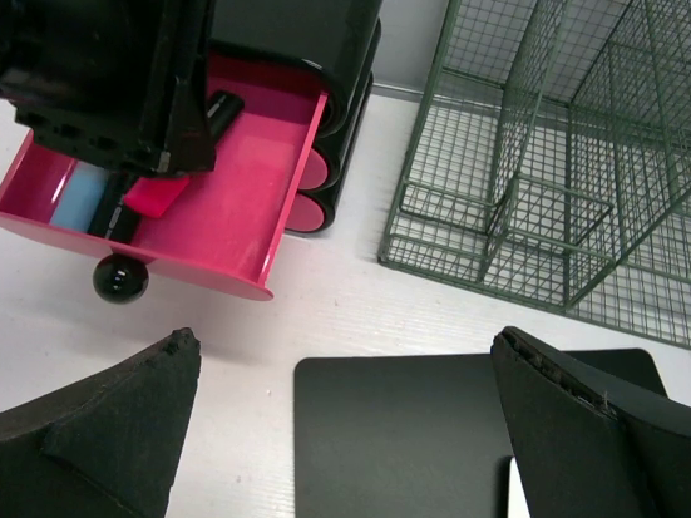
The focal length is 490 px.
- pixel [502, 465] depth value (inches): 14.2
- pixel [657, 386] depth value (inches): 16.0
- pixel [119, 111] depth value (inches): 8.6
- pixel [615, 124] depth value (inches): 21.8
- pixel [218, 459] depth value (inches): 13.6
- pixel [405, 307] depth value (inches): 16.7
